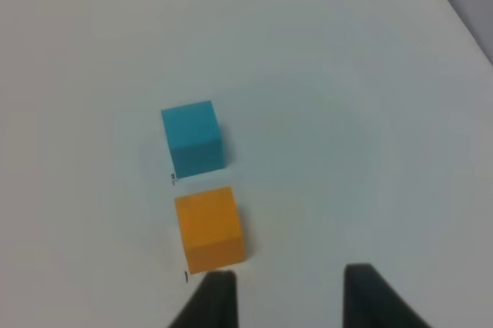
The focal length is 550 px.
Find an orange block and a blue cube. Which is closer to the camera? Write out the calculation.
Orange block: at (210, 225), depth ≈ 37.0 cm
Blue cube: at (190, 124), depth ≈ 42.5 cm
Comparison: 37.0 < 42.5
Closer: orange block
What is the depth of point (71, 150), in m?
0.463
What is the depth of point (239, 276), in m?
0.394
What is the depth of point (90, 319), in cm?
37.3
